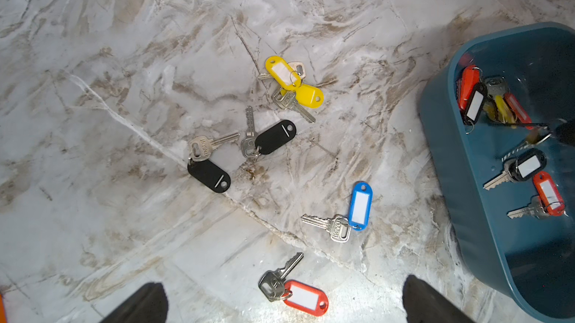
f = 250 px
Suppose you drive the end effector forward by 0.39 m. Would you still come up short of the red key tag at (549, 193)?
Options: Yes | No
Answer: No
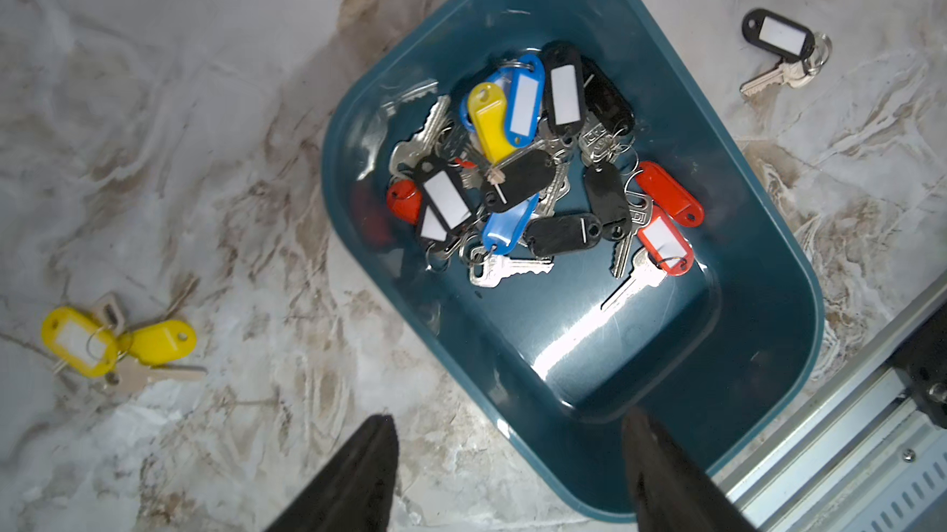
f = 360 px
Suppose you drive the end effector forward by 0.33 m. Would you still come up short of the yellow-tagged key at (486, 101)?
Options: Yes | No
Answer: No
